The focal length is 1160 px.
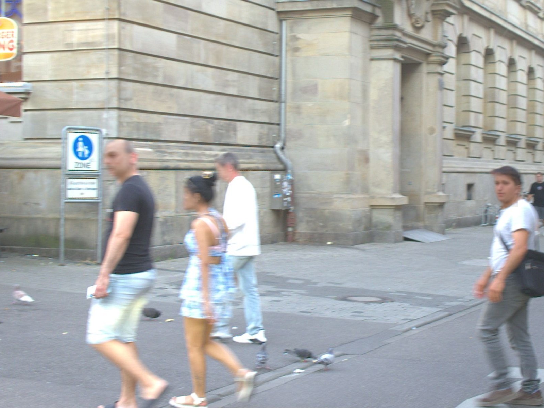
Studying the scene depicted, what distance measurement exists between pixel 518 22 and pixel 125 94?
22763 mm

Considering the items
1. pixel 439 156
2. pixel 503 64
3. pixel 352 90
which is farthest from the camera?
pixel 503 64

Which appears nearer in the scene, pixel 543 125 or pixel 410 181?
pixel 410 181

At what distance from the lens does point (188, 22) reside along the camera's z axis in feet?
65.4

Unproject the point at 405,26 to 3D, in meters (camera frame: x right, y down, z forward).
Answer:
(2.78, -3.66, 24.19)

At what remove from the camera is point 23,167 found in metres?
18.7

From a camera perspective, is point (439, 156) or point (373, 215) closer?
point (373, 215)

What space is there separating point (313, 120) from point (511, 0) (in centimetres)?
1722

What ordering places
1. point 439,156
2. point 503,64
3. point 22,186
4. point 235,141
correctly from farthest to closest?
point 503,64, point 439,156, point 235,141, point 22,186

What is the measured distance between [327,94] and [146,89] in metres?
5.83

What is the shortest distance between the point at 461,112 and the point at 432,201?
20.8 ft

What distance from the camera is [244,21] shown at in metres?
22.0

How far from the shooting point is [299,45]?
23.8m

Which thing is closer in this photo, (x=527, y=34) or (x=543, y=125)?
(x=527, y=34)

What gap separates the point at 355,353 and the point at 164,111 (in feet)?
30.2

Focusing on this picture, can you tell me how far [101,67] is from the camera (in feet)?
60.3

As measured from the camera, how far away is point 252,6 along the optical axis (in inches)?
877

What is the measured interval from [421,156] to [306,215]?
4.97 meters

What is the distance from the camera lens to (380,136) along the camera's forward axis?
24441mm

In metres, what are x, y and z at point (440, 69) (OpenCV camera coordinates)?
(3.95, -3.13, 27.39)

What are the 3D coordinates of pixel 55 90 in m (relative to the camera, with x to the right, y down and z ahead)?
(-3.49, -1.82, 18.77)

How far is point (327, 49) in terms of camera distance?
23566 mm

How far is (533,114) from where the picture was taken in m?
41.9
